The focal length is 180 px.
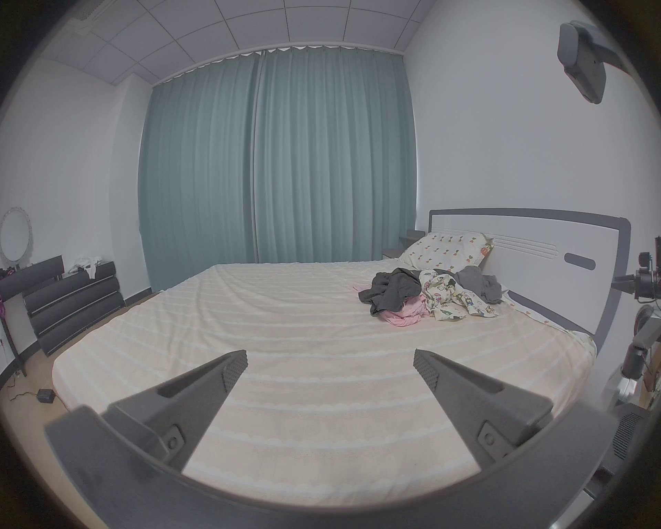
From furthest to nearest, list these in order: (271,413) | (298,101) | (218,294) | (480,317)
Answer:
1. (298,101)
2. (218,294)
3. (480,317)
4. (271,413)

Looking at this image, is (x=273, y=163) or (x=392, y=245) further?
(x=392, y=245)

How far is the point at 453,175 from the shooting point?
44.11 inches

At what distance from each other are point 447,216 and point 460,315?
0.972 m

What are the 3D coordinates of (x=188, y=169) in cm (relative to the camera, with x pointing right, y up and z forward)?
(-153.3, 103.1, 148.3)

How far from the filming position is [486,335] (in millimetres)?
442

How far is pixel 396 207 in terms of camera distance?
1794mm

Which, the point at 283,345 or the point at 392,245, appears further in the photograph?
the point at 392,245

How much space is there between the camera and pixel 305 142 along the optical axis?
152.5 cm

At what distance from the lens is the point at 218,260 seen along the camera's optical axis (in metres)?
1.726

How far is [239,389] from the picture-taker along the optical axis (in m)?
0.319

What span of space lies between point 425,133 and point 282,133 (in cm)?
140.8

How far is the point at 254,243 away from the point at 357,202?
1.116m

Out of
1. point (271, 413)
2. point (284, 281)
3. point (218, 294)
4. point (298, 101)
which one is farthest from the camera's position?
point (298, 101)

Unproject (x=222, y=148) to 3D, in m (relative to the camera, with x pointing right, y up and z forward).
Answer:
(-1.099, 1.182, 1.465)

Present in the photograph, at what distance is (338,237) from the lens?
1.772 metres

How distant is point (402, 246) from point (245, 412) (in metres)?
1.970

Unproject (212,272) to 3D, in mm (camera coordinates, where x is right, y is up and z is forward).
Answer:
(-903, -64, 1226)

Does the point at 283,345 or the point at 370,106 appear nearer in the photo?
the point at 283,345

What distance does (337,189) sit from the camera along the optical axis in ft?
5.459

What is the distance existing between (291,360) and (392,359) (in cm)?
26.5

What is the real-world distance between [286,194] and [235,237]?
0.671 m

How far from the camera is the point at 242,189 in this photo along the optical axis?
1581 millimetres
